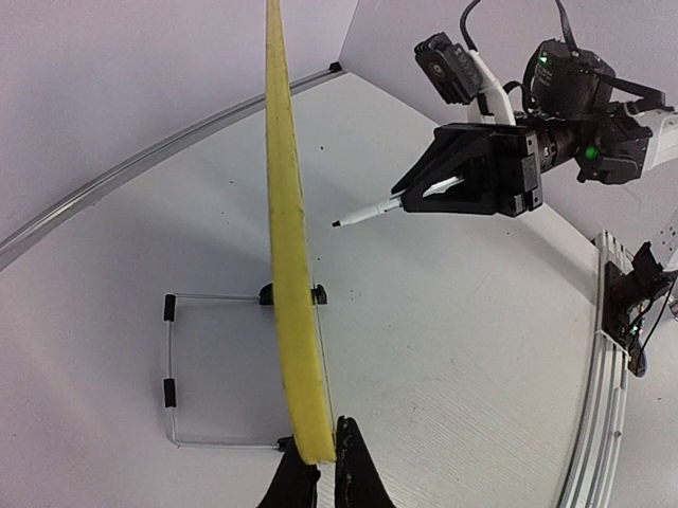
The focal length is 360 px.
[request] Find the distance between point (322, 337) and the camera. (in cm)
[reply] approximately 37.9 cm
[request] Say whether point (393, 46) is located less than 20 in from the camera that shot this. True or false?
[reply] false
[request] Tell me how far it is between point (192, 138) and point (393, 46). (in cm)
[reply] approximately 50.7 cm
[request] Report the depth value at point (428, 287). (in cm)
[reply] approximately 45.8 cm
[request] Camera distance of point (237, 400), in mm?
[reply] approximately 315 mm
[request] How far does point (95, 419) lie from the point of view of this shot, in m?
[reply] approximately 0.261 m
